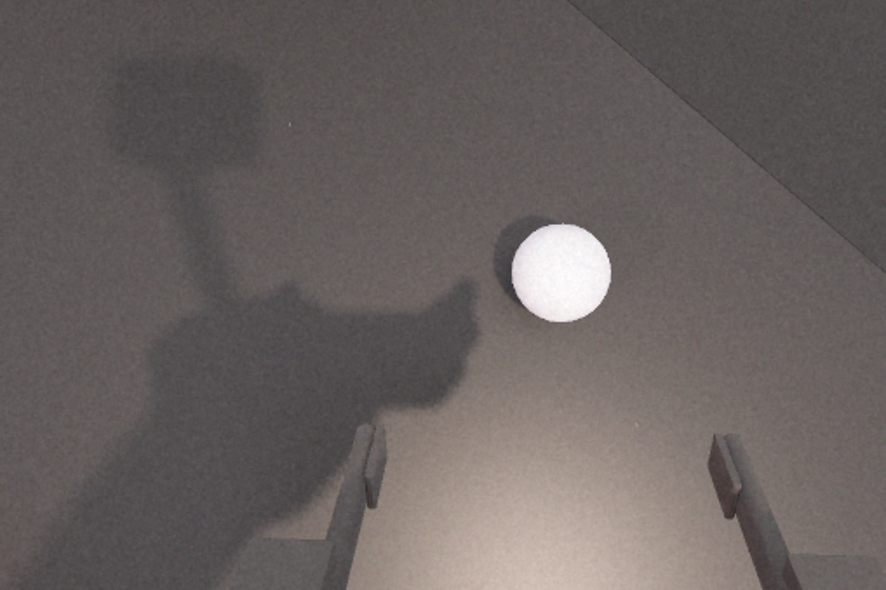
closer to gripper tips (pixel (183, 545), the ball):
ball
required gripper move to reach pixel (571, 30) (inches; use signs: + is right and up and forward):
(+0.8, +1.8, +9.8)
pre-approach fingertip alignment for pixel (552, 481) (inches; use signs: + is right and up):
(+0.5, -4.8)
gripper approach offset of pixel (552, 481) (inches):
4.3
